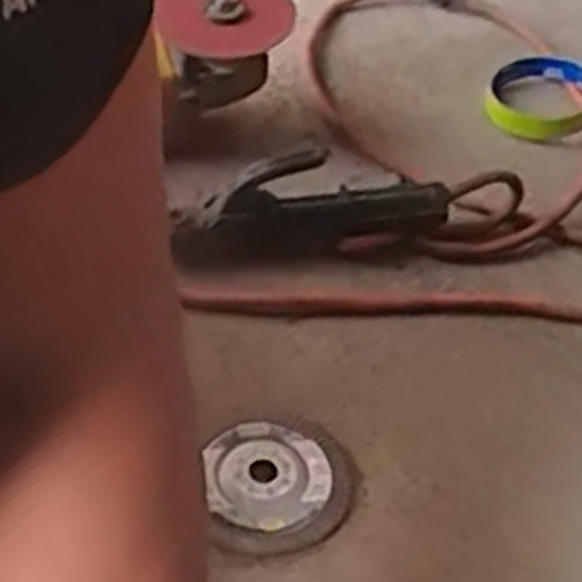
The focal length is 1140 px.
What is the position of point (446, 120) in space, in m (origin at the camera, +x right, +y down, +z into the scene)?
(0.114, -0.125, 0.843)

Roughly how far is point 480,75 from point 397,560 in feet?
1.393

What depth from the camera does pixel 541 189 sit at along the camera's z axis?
77.9 cm

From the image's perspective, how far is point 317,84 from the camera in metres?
0.843

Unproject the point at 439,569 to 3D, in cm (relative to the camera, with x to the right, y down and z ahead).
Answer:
(7.7, 14.4, 58.4)

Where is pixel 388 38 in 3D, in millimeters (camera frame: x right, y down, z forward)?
(77, -198, 903)

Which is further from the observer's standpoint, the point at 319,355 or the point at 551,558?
the point at 319,355

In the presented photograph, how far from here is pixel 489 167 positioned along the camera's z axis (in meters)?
0.804

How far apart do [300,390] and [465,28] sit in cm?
39.0

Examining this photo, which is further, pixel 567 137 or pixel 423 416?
pixel 567 137

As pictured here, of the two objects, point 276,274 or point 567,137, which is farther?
point 567,137

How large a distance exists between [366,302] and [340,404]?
0.087 meters

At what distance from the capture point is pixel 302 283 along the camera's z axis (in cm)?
70.7

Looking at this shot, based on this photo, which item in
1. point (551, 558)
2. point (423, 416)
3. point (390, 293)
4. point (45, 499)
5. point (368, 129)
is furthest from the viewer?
point (368, 129)

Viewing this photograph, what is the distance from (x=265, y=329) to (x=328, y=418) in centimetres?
6.9

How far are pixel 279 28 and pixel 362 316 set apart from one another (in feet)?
0.664

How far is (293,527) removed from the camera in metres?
0.586

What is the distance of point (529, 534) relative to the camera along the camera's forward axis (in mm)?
602

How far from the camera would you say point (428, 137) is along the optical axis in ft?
2.703

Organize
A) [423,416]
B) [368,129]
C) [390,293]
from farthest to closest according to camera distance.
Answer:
[368,129] > [390,293] > [423,416]

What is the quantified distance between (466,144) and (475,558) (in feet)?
1.126

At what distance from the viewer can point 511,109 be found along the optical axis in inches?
33.24

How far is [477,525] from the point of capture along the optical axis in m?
0.600
